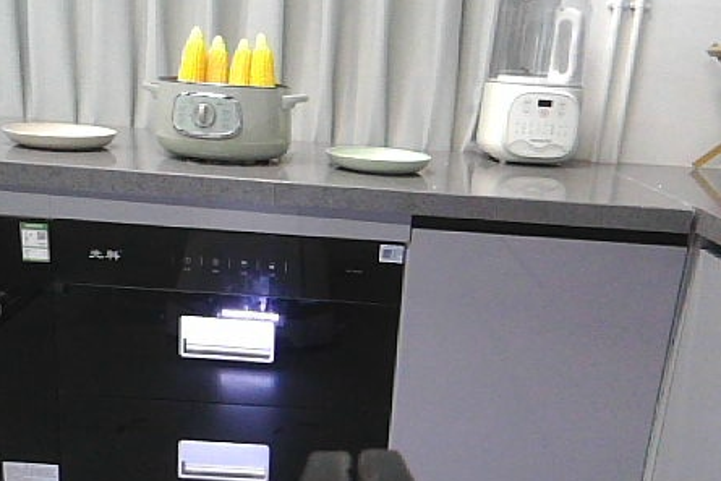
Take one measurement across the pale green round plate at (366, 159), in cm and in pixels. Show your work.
Actual span ≈ 17.8 cm
Edges: (329, 157), (427, 164)
Span in the image = √((427 - 329)² + (164 - 157)²) = 98 px
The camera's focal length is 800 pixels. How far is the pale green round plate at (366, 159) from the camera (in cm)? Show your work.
Distance from the camera = focal length × actual span / span in the image = 800 × 17.8 / 98 = 145.3 cm
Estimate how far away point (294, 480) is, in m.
1.48
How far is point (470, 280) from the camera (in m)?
1.35
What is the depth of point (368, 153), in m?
1.55
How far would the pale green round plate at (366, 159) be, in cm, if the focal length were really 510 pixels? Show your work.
Distance from the camera = focal length × actual span / span in the image = 510 × 17.8 / 98 = 92.6 cm
